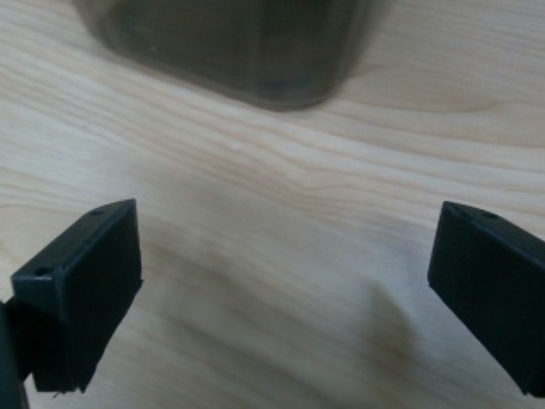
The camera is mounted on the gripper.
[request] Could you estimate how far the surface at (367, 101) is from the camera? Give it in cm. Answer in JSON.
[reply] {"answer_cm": 15.5}
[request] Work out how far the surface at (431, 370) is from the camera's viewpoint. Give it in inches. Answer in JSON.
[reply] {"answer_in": 4.1}
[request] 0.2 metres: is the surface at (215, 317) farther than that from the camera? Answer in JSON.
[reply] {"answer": false}
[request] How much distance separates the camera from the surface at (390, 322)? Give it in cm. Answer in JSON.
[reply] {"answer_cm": 11.0}
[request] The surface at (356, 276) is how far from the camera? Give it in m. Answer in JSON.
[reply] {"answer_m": 0.117}
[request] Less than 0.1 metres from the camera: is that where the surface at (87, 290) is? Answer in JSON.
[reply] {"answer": true}
